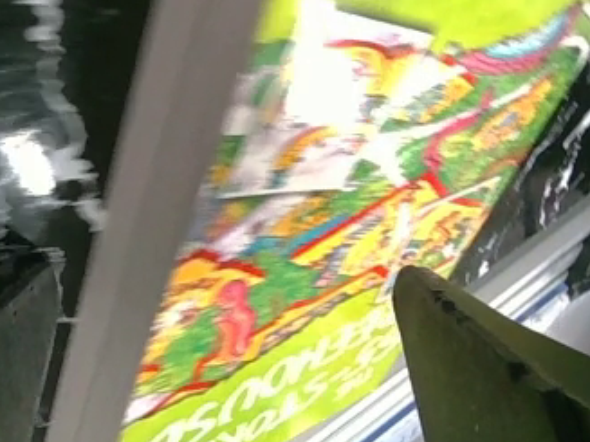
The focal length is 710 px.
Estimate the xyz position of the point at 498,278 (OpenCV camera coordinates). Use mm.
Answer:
(105, 30, 375)

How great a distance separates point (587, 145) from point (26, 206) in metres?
0.27

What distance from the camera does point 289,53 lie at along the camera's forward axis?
11.6 centimetres

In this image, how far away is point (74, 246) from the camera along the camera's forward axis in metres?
0.15

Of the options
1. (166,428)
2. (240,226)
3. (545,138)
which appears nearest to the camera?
(240,226)

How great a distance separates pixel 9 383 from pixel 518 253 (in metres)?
0.30

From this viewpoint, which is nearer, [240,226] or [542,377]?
[542,377]

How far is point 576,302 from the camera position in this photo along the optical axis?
52.7cm

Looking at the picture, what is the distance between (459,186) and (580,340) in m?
0.49

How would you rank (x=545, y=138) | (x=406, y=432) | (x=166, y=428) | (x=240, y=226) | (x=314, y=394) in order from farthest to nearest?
(x=406, y=432) > (x=545, y=138) > (x=314, y=394) > (x=166, y=428) > (x=240, y=226)

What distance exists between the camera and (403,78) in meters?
0.14

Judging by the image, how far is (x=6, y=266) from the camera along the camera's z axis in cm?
13.9

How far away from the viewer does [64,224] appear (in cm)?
14.2

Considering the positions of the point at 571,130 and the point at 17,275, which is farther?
the point at 571,130

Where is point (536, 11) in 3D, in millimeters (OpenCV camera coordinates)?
(55, -48, 162)

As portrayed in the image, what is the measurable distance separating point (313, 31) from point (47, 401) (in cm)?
12.2

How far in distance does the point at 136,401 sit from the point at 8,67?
8.2 centimetres

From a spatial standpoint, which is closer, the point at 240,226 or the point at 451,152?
the point at 240,226

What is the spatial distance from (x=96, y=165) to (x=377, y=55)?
5.9cm

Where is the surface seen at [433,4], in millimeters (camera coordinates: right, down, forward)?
(26, -41, 134)

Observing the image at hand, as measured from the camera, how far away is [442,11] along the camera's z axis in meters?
0.14

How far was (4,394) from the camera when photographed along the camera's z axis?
0.11m

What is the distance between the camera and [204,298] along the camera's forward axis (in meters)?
0.15
